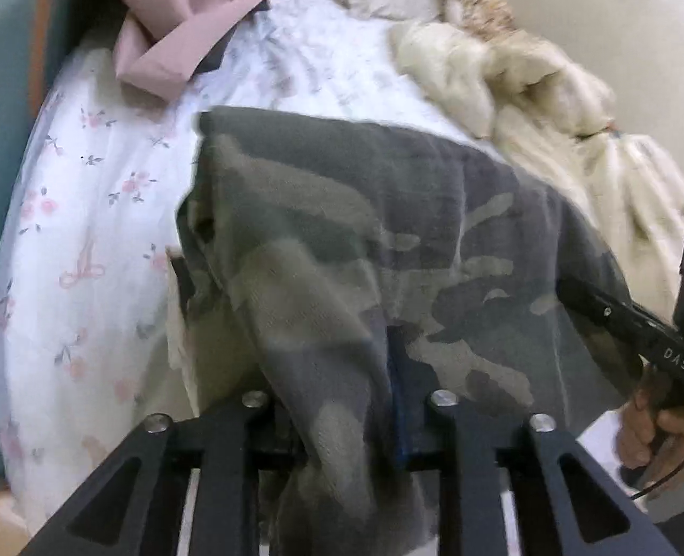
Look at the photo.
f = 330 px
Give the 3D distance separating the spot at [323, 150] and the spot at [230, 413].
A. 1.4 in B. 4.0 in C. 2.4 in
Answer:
B. 4.0 in
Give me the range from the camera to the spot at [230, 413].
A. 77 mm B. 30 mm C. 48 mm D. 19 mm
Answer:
A. 77 mm
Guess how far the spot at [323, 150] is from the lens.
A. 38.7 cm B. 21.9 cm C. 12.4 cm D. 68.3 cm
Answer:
C. 12.4 cm
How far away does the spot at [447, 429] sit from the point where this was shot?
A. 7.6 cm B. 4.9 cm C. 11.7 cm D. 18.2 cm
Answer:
A. 7.6 cm
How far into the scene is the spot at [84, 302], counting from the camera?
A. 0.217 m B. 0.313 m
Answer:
A. 0.217 m
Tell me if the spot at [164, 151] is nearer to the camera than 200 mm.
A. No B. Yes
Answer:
A. No
